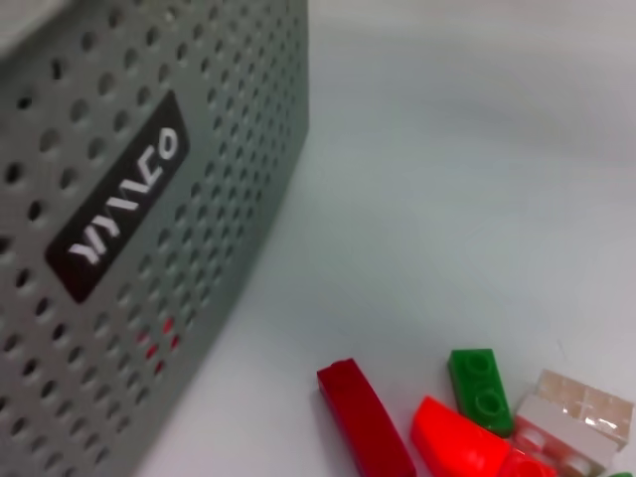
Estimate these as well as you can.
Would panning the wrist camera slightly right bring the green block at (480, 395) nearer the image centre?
yes

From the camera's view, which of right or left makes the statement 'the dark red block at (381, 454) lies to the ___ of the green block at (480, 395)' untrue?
right

